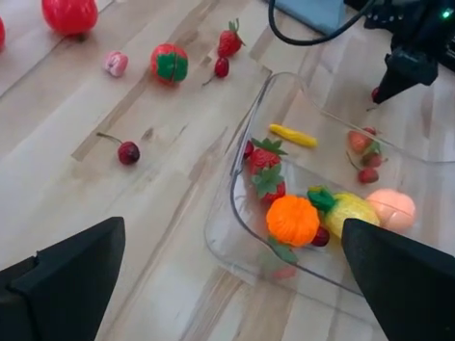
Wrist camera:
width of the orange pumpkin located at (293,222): 0.05 m
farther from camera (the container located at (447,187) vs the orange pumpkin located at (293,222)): the container
